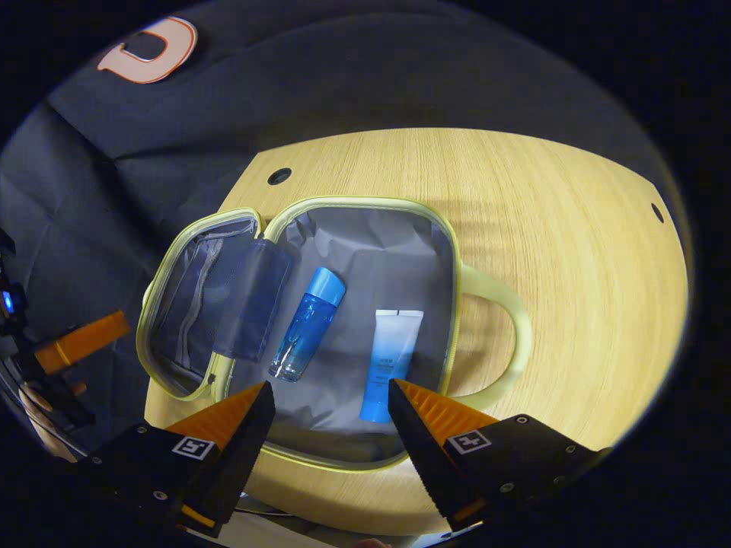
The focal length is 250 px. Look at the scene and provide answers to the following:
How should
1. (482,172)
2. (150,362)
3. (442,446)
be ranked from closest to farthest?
(442,446), (150,362), (482,172)

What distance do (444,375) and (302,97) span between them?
0.489 meters

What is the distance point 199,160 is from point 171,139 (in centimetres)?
11.0

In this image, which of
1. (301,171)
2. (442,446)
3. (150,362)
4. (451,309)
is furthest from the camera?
(301,171)

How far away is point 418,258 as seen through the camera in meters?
0.276

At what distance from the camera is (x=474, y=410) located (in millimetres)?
96

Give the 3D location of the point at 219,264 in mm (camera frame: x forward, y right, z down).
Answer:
(322, -217, -18)

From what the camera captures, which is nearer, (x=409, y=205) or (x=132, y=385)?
(x=409, y=205)

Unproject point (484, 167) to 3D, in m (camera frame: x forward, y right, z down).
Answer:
(0.328, 0.201, -0.192)

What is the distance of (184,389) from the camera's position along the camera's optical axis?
0.717 feet

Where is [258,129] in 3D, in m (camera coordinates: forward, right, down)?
(0.398, -0.207, -0.352)

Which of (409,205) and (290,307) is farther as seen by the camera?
(290,307)

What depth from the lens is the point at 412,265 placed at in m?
0.275

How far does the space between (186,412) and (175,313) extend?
19.1 centimetres

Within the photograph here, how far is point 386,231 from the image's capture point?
0.277m

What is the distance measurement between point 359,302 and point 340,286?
29 mm

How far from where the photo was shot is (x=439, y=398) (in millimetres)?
115

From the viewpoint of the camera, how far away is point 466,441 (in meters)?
0.067

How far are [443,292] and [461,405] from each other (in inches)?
6.13

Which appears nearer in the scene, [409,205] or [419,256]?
[409,205]

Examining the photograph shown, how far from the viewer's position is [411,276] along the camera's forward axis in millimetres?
269

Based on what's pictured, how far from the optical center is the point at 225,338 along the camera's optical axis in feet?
0.704

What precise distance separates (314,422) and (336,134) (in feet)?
1.829
